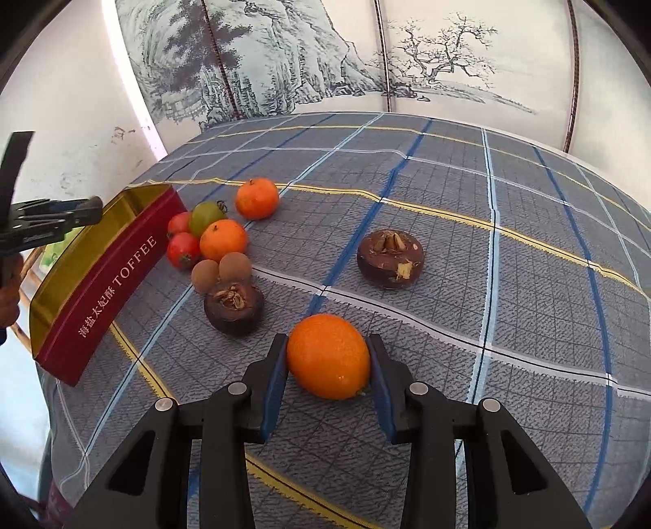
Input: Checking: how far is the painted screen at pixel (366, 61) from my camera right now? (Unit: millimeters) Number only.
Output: 458
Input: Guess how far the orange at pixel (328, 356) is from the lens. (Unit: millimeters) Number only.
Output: 99
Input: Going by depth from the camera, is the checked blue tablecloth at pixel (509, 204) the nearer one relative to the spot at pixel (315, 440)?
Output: no
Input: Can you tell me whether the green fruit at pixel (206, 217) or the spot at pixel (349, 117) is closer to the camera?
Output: green fruit at pixel (206, 217)
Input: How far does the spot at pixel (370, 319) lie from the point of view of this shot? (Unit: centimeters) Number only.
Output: 14.0
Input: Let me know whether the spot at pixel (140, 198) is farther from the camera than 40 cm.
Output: no
